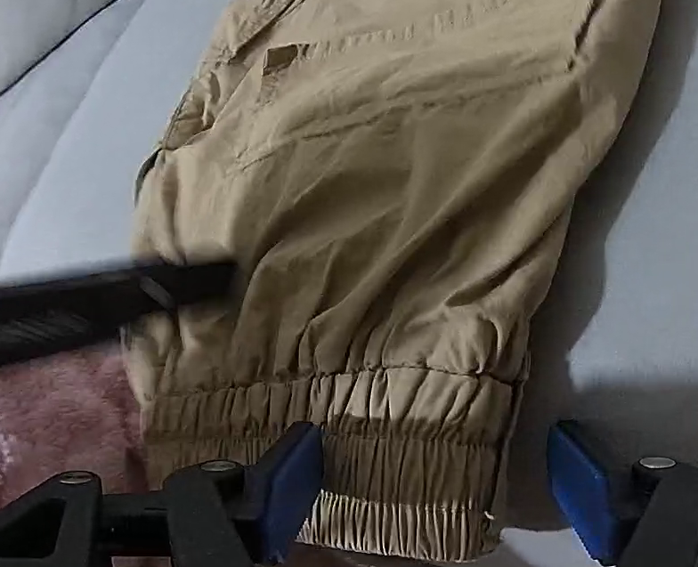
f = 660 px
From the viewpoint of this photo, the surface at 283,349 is 19.0 cm away.
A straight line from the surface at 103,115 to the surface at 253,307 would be 44.9 cm long.
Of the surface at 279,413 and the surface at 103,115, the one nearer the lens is the surface at 279,413.
